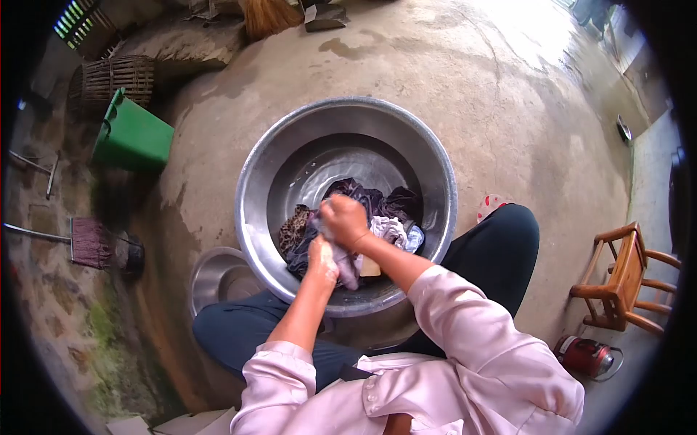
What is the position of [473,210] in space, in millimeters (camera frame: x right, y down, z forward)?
(464, 21, 727)

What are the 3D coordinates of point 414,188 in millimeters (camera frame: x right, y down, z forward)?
(227, -54, 722)

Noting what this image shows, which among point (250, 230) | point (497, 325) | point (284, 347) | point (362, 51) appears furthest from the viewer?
point (362, 51)

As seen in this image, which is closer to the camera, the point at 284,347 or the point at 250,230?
the point at 284,347

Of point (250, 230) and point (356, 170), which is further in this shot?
point (356, 170)

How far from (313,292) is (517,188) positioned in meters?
0.831

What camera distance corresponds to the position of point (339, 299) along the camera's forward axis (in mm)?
585

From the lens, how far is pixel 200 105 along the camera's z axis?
1071 mm

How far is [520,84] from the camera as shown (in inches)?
31.42

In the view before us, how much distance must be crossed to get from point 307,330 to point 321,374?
9.6 cm

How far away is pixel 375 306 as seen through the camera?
523mm

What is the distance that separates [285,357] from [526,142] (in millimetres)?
1125

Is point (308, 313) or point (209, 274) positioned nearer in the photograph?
point (308, 313)

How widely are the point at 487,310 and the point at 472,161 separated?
0.664m

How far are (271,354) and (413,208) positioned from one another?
60.2 cm

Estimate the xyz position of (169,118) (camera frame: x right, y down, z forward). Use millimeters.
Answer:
(-1261, -613, 1130)

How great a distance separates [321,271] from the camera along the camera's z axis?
0.399 metres

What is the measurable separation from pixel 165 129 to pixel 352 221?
141.1 centimetres

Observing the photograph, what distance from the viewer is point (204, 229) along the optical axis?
0.836 metres

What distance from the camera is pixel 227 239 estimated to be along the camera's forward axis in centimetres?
82.1

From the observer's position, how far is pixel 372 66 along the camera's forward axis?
3.012 feet

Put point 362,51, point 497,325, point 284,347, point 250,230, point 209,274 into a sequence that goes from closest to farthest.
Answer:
point 497,325, point 284,347, point 250,230, point 209,274, point 362,51

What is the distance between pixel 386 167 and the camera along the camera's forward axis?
772 mm
